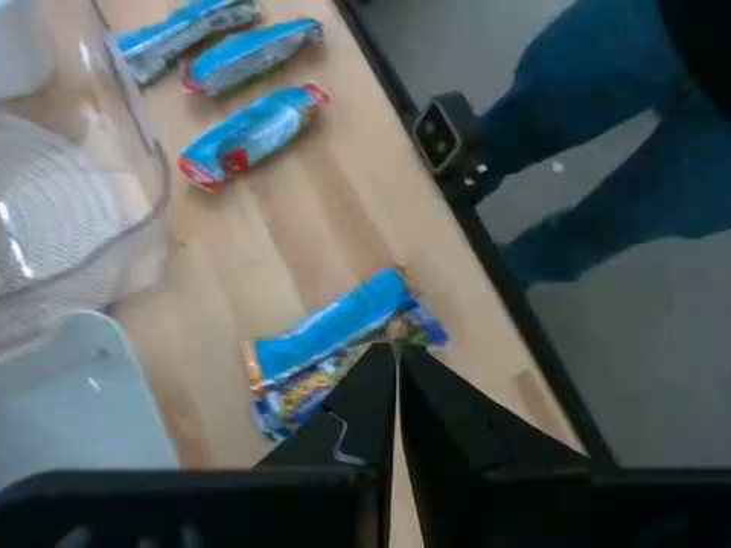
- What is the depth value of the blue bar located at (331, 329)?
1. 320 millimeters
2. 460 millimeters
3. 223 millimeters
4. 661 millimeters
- 1
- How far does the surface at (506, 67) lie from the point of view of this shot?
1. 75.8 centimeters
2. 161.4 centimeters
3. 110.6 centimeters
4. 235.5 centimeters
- 2
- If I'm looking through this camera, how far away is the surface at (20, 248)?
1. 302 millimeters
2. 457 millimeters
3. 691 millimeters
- 1
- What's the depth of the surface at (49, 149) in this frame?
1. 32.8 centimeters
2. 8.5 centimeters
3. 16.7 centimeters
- 1
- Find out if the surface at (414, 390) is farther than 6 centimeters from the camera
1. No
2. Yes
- 2
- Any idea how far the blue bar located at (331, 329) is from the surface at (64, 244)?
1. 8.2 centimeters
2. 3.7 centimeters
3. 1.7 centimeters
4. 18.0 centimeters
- 4
